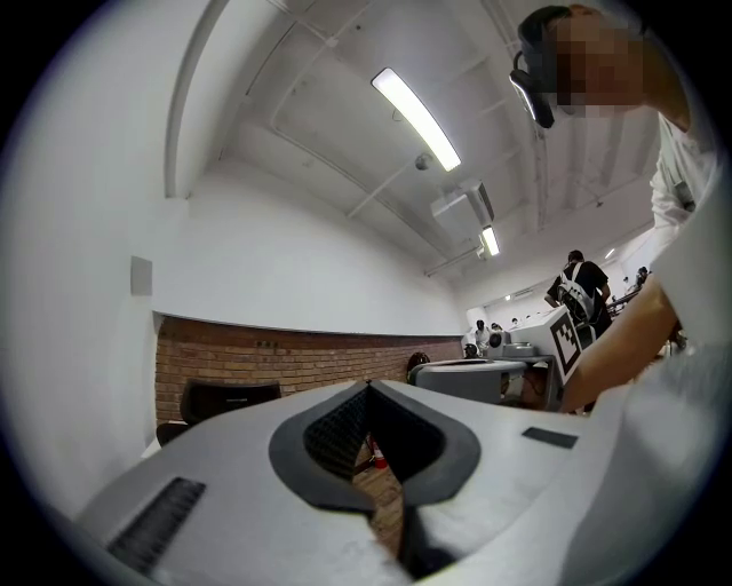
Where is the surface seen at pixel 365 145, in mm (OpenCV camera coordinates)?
(-44, -1850, 1771)

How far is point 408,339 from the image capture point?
9.129 feet

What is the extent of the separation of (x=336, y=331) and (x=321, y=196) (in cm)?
183.5

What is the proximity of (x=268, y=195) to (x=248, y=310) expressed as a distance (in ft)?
4.273

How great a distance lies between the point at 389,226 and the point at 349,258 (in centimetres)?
118.7

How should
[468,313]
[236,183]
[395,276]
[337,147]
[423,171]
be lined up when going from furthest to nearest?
[468,313] > [395,276] > [423,171] > [337,147] > [236,183]

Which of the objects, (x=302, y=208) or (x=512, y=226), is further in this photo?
(x=512, y=226)

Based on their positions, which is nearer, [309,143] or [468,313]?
[309,143]

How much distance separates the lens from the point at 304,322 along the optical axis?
1.505 metres

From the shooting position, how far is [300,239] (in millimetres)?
1748

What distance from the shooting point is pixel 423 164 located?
1620 mm

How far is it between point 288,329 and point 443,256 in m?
3.735

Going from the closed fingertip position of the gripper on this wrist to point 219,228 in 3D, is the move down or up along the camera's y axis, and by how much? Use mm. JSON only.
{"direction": "up", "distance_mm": 608}

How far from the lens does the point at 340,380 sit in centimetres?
165.7

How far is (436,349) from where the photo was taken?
335.3 cm

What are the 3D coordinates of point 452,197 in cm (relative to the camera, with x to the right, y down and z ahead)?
(116.7, -134.8, 209.8)

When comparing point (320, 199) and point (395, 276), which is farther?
point (395, 276)

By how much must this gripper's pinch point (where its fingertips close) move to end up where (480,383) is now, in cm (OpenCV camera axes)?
(7.9, 1.7, 0.2)

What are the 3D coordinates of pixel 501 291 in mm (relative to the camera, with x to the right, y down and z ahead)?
(3730, -63, 4163)

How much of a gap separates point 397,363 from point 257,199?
2680mm

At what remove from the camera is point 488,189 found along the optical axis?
2.563 m

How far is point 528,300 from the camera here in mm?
3900

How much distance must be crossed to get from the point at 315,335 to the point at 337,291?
55.4 cm

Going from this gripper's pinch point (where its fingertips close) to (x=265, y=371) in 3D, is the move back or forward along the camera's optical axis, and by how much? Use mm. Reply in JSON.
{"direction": "forward", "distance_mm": 1087}

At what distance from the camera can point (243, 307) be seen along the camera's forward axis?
3.780 ft

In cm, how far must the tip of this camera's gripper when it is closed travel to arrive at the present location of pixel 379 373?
217.9

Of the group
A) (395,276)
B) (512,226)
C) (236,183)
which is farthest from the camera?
(512,226)
